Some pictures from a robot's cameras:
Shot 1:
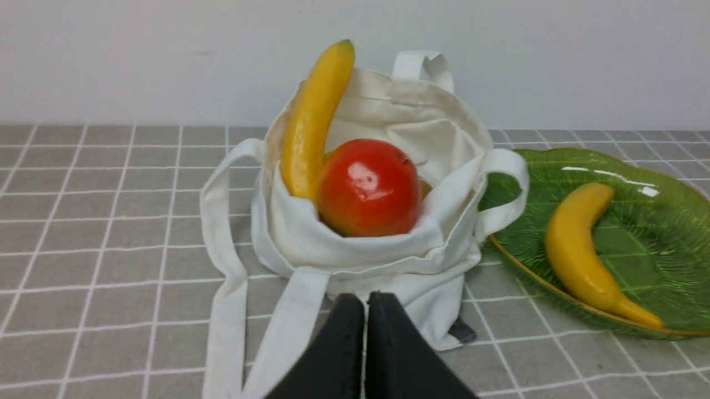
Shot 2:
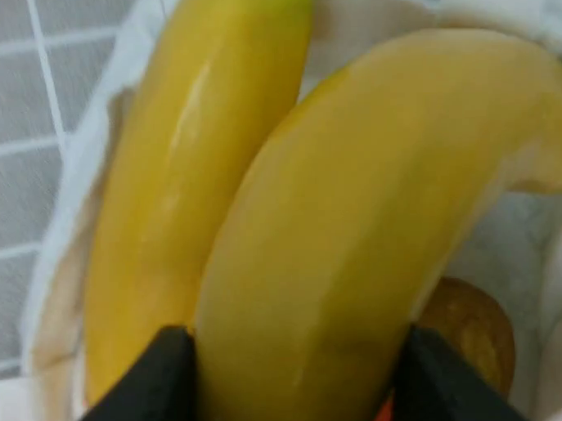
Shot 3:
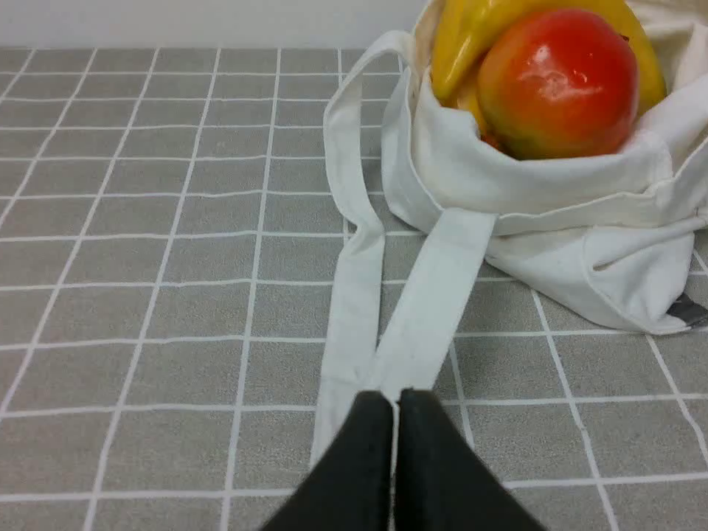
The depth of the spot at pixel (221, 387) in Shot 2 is 101 millimeters.
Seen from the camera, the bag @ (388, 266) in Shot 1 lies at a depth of 351 millimeters.
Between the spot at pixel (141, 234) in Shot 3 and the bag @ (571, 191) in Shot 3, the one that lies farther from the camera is the spot at pixel (141, 234) in Shot 3.
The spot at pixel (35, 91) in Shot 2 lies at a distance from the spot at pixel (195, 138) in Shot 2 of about 166 millimeters.
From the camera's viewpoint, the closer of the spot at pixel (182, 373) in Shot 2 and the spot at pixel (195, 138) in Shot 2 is the spot at pixel (182, 373) in Shot 2.
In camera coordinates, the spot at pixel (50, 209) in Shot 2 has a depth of 294 millimeters.
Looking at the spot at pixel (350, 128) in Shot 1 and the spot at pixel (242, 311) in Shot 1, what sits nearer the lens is the spot at pixel (242, 311) in Shot 1.
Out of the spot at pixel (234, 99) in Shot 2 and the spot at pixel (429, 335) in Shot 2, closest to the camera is the spot at pixel (429, 335) in Shot 2.
